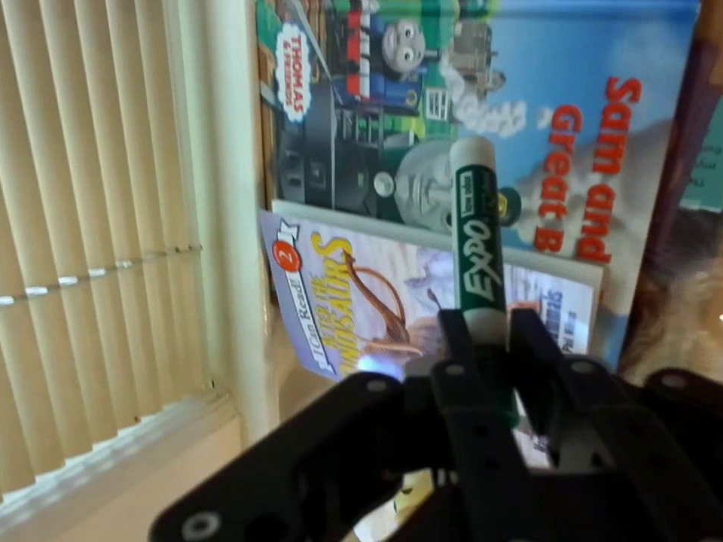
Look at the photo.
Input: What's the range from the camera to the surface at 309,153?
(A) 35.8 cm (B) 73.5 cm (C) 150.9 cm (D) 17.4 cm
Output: A
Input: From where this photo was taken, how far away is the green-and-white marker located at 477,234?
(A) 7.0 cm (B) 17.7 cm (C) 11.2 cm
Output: B
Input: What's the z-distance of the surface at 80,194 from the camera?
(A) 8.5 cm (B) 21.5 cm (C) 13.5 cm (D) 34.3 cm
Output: D
